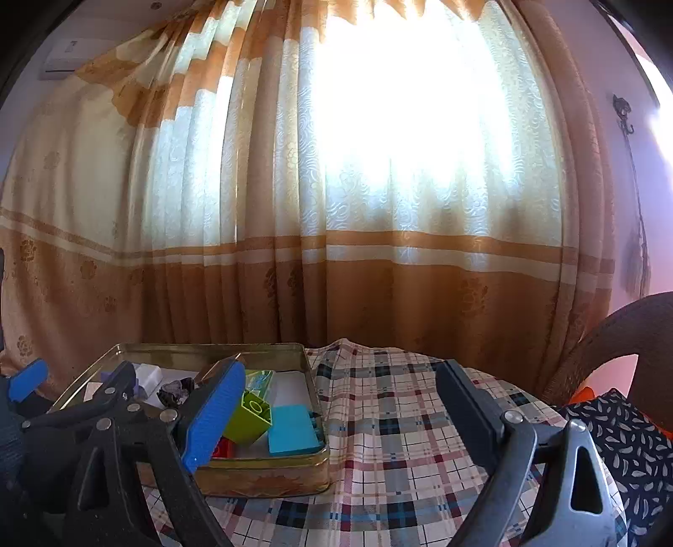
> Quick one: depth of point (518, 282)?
45 centimetres
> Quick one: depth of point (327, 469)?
16 centimetres
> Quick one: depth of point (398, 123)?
46 centimetres
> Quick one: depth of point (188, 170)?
76 centimetres
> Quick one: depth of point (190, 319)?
87 centimetres
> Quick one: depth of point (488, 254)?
42 centimetres
